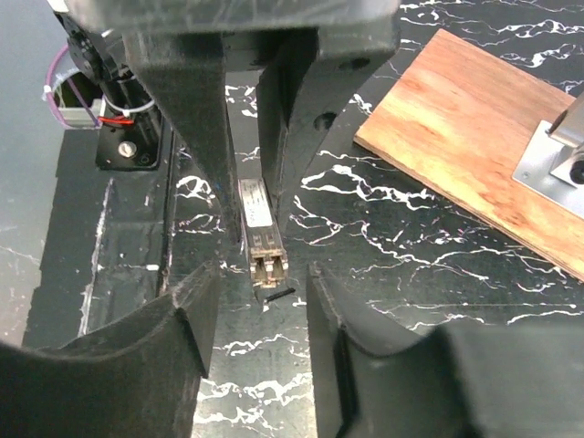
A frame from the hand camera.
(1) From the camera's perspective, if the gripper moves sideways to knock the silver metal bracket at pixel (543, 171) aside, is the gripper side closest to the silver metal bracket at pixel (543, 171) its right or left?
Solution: right
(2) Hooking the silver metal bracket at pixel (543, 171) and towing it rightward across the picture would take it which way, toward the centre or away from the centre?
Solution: away from the centre
